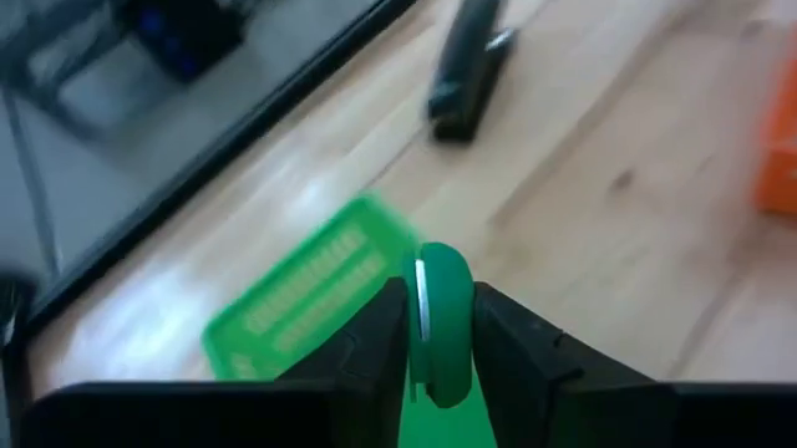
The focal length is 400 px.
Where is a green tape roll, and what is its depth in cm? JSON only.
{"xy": [438, 326], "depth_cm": 9.2}
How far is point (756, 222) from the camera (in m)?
0.259
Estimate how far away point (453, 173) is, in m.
0.346
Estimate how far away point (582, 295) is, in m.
0.261
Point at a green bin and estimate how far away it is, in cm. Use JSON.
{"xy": [311, 299], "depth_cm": 24.9}
